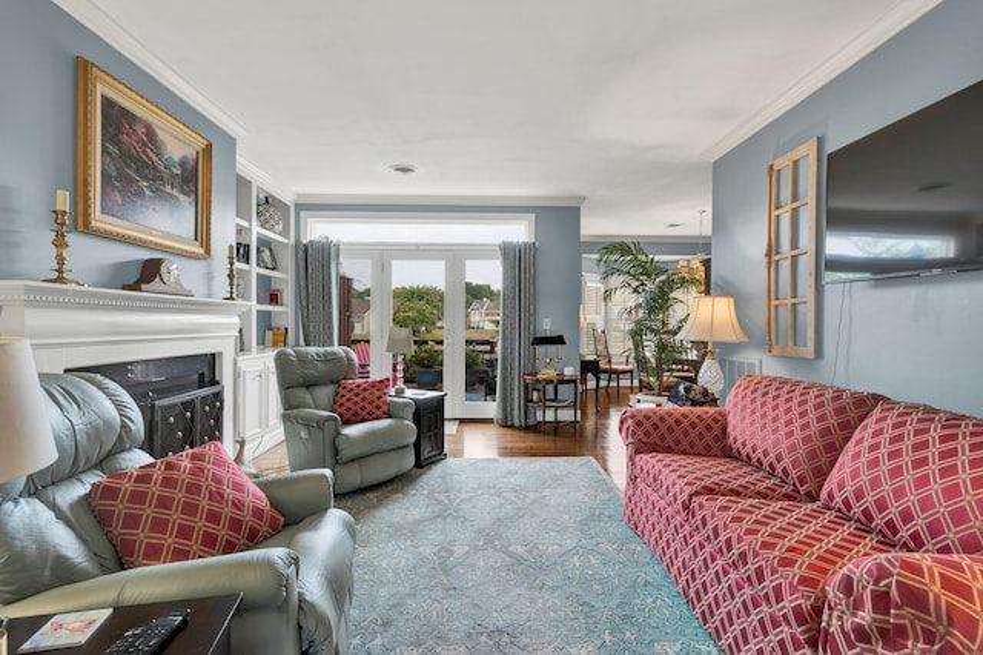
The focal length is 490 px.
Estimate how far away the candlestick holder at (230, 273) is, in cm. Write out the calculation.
Edges: (230, 246), (230, 300)
Actual size ≈ 40.6 cm
Size in pixels = 300 - 246 = 54 px
Depth = focal length · actual size / size in pixels = 490 · 40.6 / 54 = 368.4 cm
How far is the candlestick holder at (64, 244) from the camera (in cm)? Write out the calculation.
Edges: (66, 210), (56, 283)
Actual size ≈ 32.2 cm
Size in pixels = √((66 - 56)² + (283 - 210)²) = 74 px
Depth = focal length · actual size / size in pixels = 490 · 32.2 / 74 = 213.2 cm
